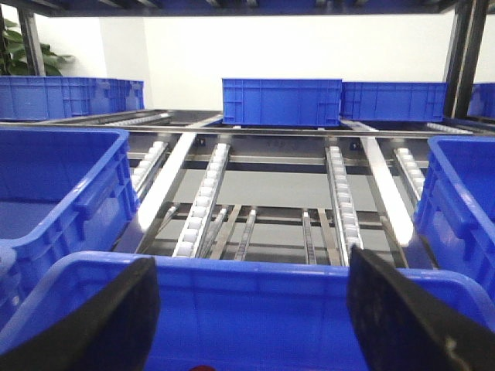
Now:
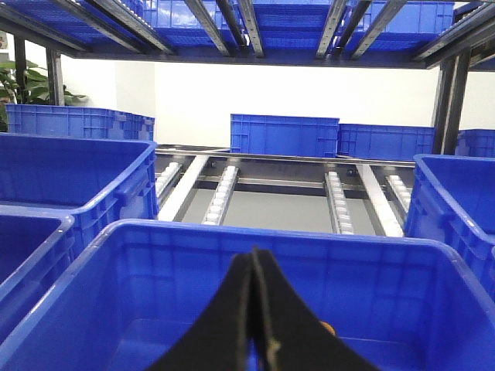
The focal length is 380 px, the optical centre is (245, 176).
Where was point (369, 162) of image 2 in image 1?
[375, 134]
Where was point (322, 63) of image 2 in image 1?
[322, 12]
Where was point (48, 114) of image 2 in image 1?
[23, 86]
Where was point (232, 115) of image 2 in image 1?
[223, 80]
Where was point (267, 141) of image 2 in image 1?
[263, 108]
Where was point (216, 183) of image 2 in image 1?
[206, 163]
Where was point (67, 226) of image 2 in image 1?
[8, 263]
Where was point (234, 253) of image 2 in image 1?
[211, 290]
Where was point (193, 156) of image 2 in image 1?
[180, 134]
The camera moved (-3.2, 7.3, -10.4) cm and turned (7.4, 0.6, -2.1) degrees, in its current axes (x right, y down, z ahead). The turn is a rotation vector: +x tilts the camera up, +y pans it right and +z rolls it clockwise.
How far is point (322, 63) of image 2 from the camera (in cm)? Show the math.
Match in image 1: (322, 12)
Lens distortion: small
Corrected for the turn = (322, 12) rotated by (-7.4, -0.6, 2.1) degrees = (319, 70)
Shift in y = 70 - 63 = 7 px, too small to triangulate
Depth ≈ 201.4 cm
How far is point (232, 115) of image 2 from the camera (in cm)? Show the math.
Match in image 1: (223, 80)
Lens distortion: small
Corrected for the turn = (223, 80) rotated by (-7.4, -0.6, 2.1) degrees = (222, 130)
Shift in y = 130 - 115 = 15 px
Pixels from centre = 130 - 176 = -46 px
Depth = (focal length · move down - pixels from centre · move ahead) / shift = (380 · 7.3 - (-46) · (-10.4)) / 15 = (2774 - 478.4) / 15 = 2295.6 / 15 = 153.0 cm
